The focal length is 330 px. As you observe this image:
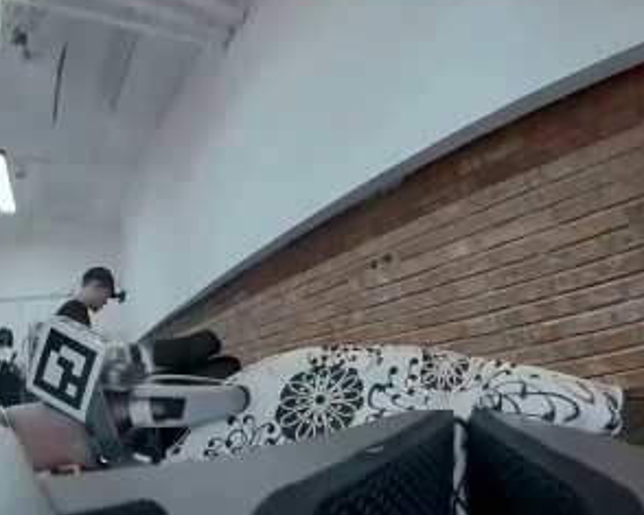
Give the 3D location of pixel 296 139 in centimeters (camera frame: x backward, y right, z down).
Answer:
(-133.7, -11.6, -46.5)

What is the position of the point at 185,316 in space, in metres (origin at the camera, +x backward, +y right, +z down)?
(-3.125, -1.241, 0.515)

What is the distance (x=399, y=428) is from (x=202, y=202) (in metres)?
2.242

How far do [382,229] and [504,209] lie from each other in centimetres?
47.3

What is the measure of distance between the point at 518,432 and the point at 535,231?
84.8cm

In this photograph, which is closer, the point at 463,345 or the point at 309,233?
the point at 463,345

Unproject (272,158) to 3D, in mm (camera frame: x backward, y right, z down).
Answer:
(-1483, -225, -421)

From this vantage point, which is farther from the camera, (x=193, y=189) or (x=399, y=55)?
(x=193, y=189)

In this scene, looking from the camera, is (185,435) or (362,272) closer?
(185,435)

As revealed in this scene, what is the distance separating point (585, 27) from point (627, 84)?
192 mm

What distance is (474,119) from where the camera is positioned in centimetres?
73.6

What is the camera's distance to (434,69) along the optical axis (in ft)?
2.697

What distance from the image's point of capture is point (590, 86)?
59.0cm

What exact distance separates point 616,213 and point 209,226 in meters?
2.028

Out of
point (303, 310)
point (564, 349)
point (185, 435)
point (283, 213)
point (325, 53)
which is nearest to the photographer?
point (185, 435)

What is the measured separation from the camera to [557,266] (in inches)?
27.43

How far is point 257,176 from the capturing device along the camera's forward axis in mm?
1588

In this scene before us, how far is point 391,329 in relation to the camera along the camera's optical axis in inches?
46.44

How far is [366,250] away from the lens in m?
1.256

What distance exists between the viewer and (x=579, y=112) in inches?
24.47

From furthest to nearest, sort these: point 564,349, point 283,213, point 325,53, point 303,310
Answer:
1. point 303,310
2. point 283,213
3. point 325,53
4. point 564,349

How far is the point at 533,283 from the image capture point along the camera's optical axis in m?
0.753

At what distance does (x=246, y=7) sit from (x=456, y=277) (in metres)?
2.031
